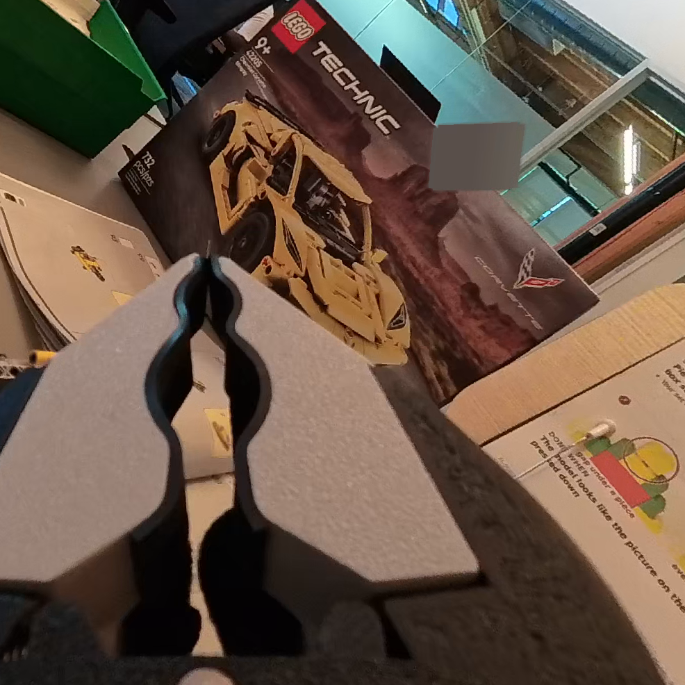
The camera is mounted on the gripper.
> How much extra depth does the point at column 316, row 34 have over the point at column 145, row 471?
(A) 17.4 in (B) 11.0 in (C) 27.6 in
(A)
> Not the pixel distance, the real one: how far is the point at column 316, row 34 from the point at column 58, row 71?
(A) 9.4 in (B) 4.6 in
(A)
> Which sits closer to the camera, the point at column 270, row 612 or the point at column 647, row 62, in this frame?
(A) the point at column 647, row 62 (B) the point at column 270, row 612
(B)
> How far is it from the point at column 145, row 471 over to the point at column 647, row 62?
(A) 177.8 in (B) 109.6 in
(A)
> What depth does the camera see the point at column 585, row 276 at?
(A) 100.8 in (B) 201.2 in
(A)
